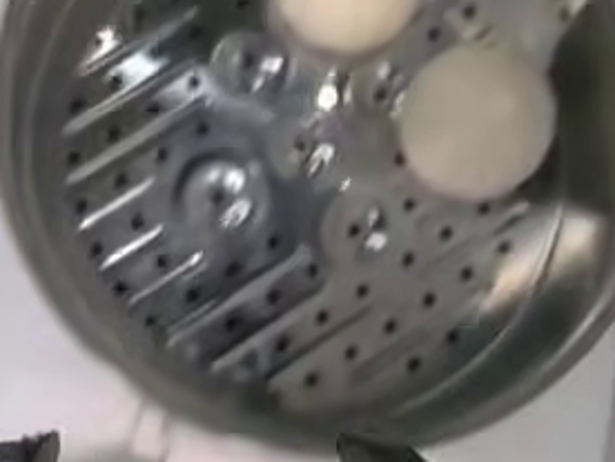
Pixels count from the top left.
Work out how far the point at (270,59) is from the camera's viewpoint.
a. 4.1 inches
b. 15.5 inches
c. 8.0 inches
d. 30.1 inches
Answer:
b.
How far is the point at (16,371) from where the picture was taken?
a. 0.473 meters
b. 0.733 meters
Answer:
a.
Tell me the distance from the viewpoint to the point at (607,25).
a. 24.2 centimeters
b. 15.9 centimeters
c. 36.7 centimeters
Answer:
c.
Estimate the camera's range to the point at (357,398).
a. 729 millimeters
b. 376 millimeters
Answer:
b.
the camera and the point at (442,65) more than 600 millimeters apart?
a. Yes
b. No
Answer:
b.
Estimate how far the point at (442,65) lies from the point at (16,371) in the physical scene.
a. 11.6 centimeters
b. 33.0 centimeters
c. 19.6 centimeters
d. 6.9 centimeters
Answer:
b.
